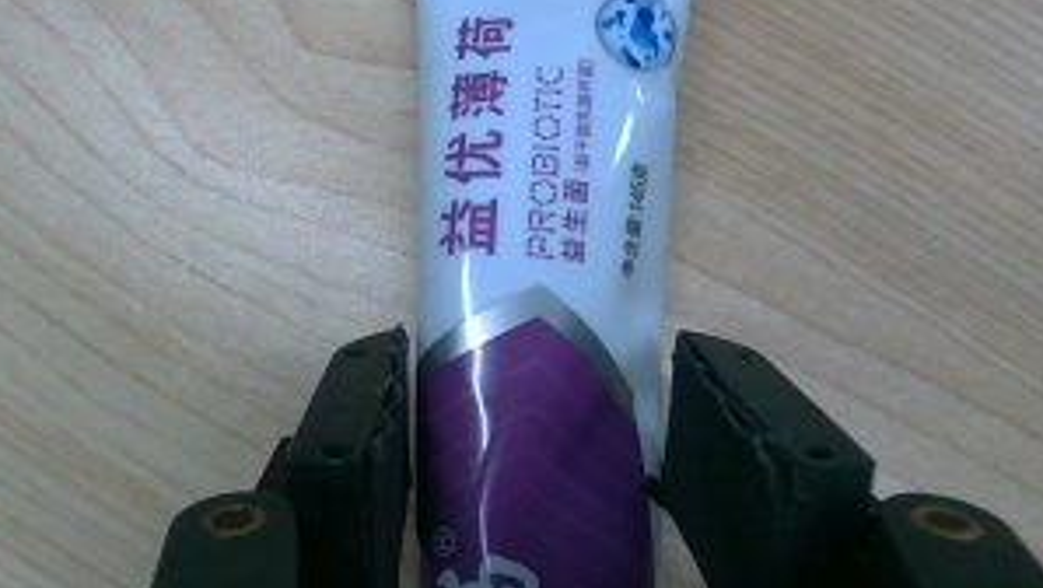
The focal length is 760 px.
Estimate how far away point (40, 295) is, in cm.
11.8
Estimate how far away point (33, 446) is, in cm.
11.5
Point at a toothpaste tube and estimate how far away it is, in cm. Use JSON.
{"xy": [554, 12], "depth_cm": 10.9}
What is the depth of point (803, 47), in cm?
12.8
